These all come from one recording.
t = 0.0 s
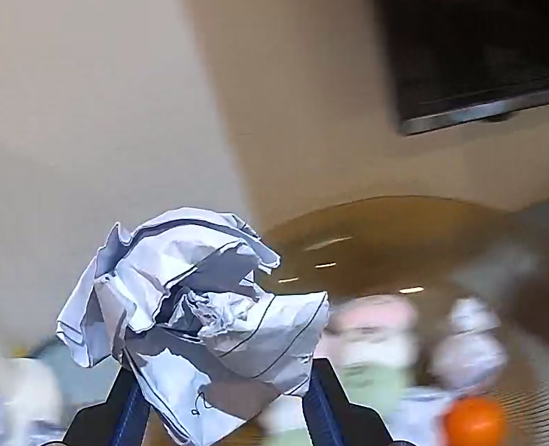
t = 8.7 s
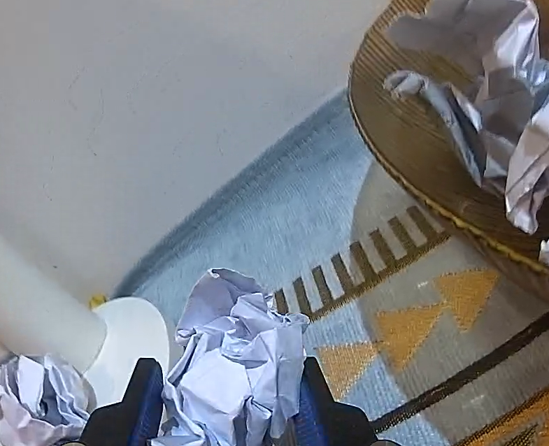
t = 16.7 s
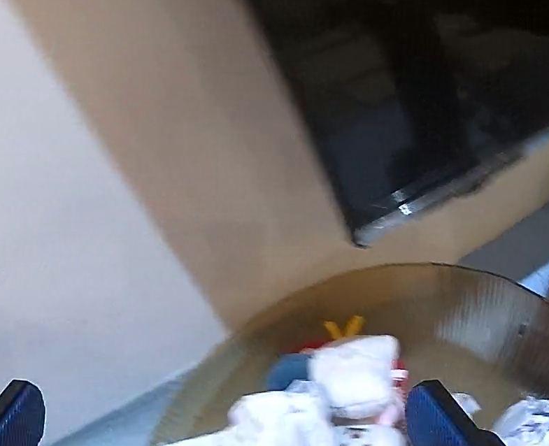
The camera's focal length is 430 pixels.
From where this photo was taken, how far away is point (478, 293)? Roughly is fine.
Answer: 25 cm
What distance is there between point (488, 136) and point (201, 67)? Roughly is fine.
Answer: 15 cm
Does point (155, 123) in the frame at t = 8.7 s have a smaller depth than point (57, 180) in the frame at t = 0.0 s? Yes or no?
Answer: yes
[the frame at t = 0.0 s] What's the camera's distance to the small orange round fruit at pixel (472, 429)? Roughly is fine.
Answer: 20 cm
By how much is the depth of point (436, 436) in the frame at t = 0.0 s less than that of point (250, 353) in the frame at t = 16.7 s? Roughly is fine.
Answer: 9 cm
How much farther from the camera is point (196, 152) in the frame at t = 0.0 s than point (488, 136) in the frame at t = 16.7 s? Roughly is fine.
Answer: 14 cm
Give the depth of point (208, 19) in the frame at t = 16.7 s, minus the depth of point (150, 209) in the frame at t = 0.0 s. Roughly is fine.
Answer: -12 cm
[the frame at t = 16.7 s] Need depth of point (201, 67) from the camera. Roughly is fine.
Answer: 22 cm
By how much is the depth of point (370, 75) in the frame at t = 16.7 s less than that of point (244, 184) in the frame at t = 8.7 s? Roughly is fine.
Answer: 12 cm
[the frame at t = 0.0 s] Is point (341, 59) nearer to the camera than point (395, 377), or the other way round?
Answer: point (395, 377)
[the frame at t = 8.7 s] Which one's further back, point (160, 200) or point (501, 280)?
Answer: point (160, 200)
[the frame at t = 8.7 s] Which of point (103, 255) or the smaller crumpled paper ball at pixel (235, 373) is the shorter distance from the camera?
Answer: the smaller crumpled paper ball at pixel (235, 373)
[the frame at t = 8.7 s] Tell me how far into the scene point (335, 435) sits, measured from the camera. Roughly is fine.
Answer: 8 cm
